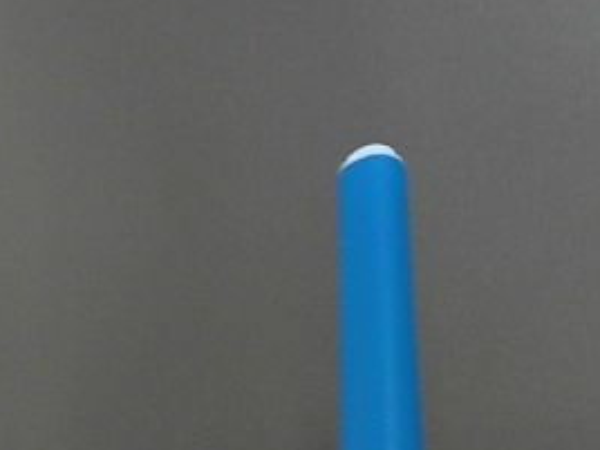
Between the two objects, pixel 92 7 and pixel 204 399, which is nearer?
pixel 204 399

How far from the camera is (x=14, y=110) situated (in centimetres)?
38.3

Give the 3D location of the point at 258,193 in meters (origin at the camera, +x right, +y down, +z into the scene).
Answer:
(-0.015, -0.011, 0.365)

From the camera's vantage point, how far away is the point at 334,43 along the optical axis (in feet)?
1.204

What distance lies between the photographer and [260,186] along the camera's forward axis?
365mm

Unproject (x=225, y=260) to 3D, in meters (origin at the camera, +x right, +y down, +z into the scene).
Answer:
(-0.026, 0.013, 0.364)

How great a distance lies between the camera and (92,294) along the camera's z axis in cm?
37.0

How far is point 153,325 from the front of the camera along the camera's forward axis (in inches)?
14.39

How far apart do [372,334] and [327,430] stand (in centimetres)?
18.5

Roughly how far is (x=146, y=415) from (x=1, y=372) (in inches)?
2.21

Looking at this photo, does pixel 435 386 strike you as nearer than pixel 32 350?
Yes

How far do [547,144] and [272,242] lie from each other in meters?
0.101

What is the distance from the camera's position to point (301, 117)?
36.6cm

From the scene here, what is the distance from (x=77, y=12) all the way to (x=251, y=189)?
0.314 ft

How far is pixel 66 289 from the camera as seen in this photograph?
372 millimetres

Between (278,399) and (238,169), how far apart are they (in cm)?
8.2

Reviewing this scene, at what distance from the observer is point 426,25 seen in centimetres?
36.3

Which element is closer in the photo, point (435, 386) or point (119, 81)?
point (435, 386)

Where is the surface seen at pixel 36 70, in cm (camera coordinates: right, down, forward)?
(-9.8, -5.8, 38.3)

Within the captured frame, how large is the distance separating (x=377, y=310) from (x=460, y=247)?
0.180 meters

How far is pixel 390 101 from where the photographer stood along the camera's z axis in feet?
1.187
